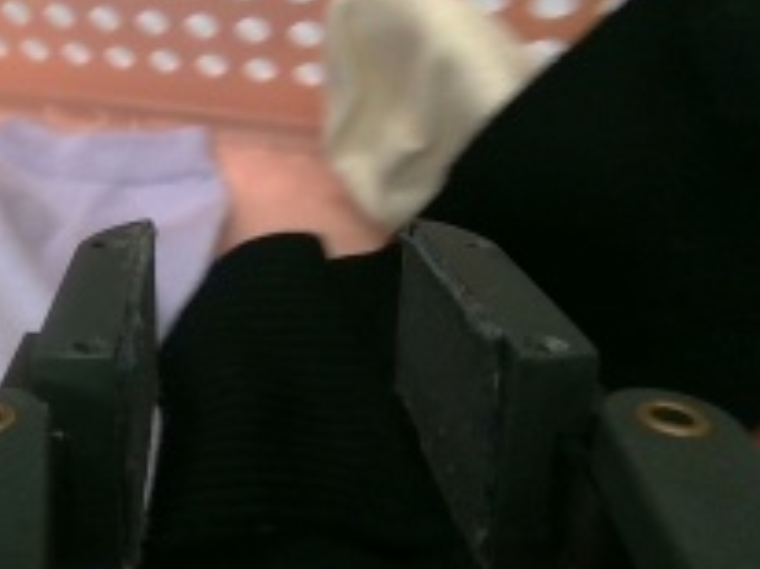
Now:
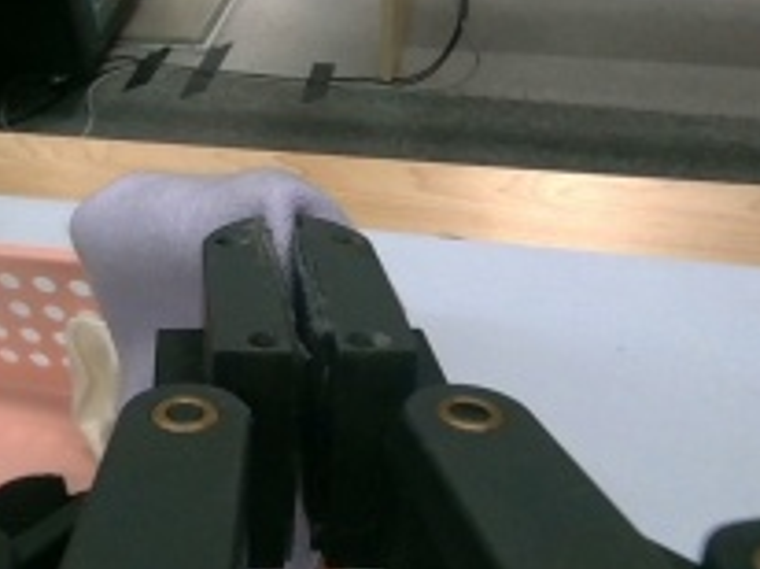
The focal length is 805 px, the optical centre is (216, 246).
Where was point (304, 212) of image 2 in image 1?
moved
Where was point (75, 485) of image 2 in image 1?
[337, 248]
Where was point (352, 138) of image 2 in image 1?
out of view
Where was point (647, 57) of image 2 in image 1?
out of view
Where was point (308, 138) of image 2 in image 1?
out of view
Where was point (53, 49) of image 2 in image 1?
out of view
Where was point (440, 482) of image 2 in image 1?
on the gripper
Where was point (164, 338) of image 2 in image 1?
on the gripper
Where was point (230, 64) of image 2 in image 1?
out of view
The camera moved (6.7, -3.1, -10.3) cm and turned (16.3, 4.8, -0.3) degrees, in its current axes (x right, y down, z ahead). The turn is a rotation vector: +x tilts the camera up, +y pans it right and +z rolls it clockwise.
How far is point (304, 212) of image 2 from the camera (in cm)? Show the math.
In image 1: it moved, so can't triangulate
Estimated depth ≈ 12.0 cm
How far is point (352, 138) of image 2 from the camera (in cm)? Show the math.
In image 1: out of view, so can't triangulate
Estimated depth ≈ 148.9 cm
